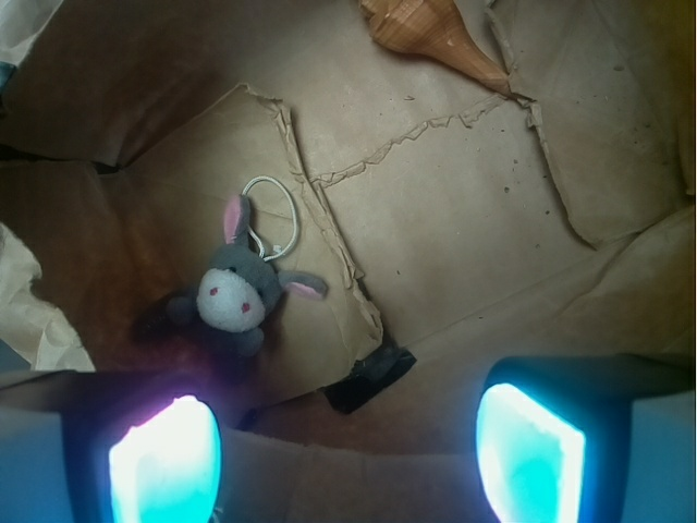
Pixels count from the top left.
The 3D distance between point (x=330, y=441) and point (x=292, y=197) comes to 14 centimeters.
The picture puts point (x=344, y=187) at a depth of 19 centimeters.
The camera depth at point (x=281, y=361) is 20 centimeters.
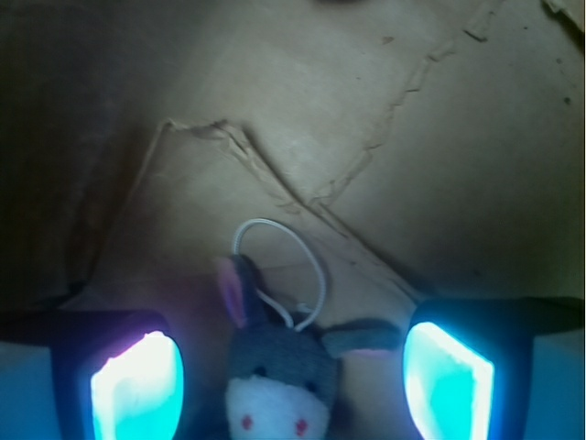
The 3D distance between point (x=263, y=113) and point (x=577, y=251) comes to 12 centimeters.
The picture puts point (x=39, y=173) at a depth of 10 centimeters.
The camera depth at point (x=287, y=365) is 9 centimeters.
